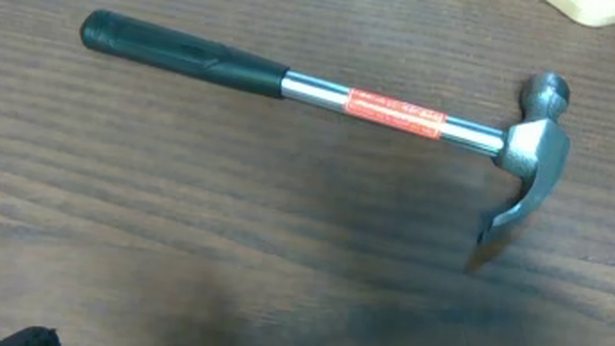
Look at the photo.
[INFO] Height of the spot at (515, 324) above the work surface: 0 millimeters
